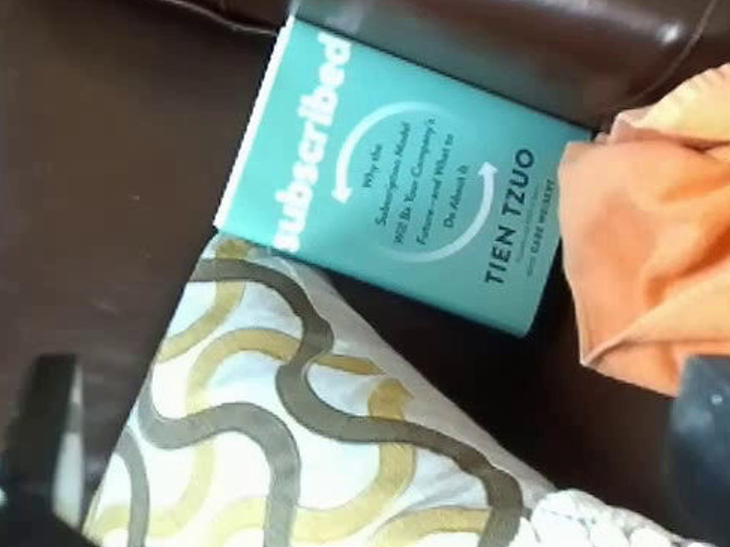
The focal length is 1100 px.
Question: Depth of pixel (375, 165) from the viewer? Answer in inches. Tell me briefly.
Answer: Seen from the camera, pixel (375, 165) lies at a depth of 32 inches.

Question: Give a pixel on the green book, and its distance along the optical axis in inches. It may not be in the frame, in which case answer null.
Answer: (405, 173), 32 inches

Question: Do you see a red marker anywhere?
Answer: No

